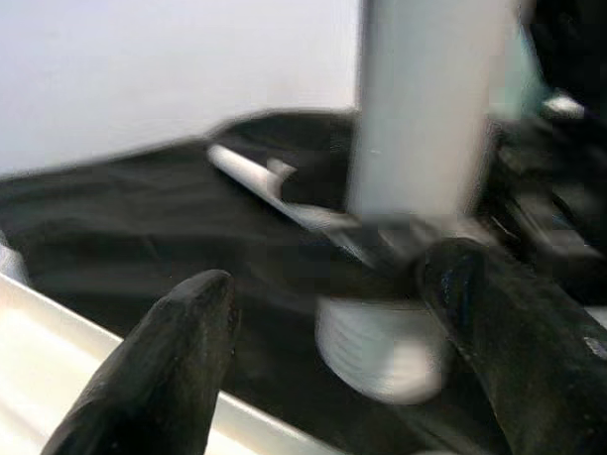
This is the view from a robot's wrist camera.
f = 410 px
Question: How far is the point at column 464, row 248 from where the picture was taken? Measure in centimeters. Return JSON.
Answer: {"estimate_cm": 8.7}

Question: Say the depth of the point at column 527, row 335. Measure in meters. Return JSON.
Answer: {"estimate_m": 0.067}

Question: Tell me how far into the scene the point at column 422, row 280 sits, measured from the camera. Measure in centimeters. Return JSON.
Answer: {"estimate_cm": 9.4}

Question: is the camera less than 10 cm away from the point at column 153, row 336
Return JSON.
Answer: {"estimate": true}

